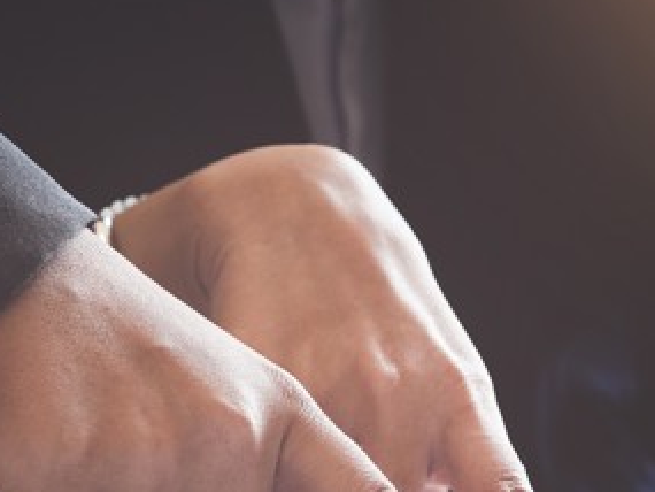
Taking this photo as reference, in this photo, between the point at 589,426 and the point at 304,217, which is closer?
the point at 304,217

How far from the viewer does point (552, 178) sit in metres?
1.14

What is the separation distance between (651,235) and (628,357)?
0.09 meters

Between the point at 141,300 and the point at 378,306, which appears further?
the point at 378,306

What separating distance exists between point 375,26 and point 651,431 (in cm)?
33

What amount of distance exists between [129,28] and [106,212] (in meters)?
0.22

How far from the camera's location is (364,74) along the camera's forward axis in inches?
42.9

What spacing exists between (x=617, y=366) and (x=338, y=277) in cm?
45

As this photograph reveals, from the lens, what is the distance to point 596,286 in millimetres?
1122

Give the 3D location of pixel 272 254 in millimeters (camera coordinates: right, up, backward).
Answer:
(-24, -4, -717)

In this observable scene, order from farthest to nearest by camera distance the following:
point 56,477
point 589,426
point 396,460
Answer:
1. point 589,426
2. point 396,460
3. point 56,477

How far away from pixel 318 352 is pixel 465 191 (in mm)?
466

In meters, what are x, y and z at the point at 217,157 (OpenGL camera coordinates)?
(-0.07, 0.06, -1.06)

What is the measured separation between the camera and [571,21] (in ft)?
3.82

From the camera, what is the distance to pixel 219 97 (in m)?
1.07

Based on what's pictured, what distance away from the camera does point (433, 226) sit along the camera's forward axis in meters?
1.12

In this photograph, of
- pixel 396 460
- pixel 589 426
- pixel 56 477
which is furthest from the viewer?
pixel 589 426

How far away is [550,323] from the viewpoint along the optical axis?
3.62 feet

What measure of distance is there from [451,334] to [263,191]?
0.11 meters

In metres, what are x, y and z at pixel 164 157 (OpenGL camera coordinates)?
(-0.10, 0.06, -1.06)

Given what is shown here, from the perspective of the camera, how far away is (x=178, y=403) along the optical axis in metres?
0.54

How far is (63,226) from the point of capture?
0.57 m
